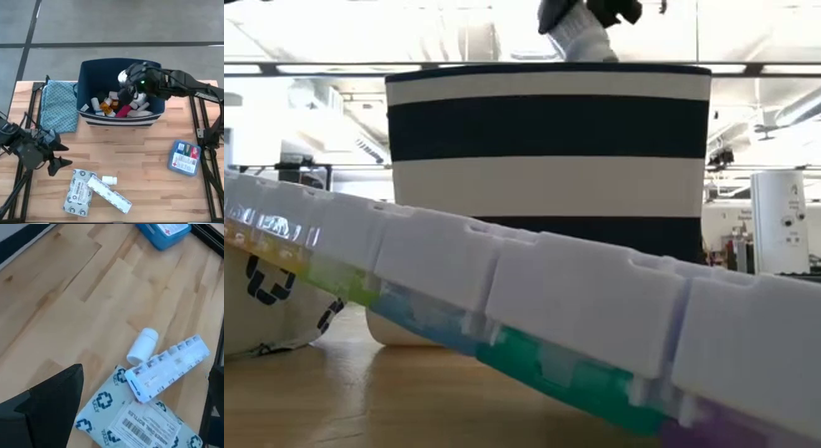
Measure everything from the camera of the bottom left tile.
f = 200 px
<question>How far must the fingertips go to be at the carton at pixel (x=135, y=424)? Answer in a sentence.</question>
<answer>The Euclidean distance from the gripper fingertips to the carton at pixel (x=135, y=424) is 0.230 m.</answer>
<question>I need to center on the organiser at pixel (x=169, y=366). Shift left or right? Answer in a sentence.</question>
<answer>With respect to the fingers, the organiser at pixel (x=169, y=366) is located on the right.</answer>
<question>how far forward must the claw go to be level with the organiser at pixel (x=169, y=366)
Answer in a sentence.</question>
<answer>Moving straight along its axis, the tool tip reaches the level of the organiser at pixel (x=169, y=366) after 0.221 m.</answer>
